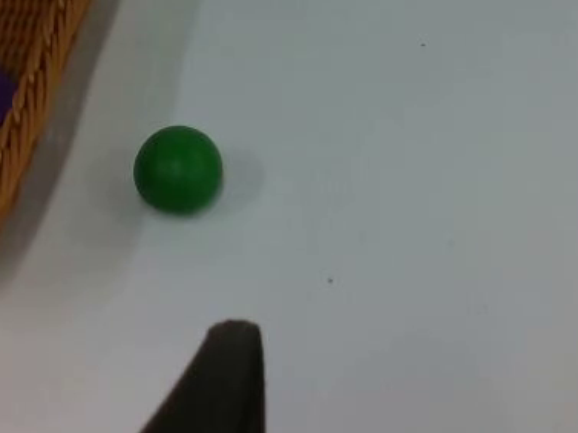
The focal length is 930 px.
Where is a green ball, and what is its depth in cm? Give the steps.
Position in the image: (180, 168)
Edges: (134, 171), (223, 171)
Apparent size = 223 - 134 = 89 px
Actual size ~ 4.3 cm
Depth = focal length * actual size / apparent size = 930 * 4.3 / 89 = 44.9 cm
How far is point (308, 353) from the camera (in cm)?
41.5
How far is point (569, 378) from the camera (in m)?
0.406
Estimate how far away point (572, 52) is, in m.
0.542
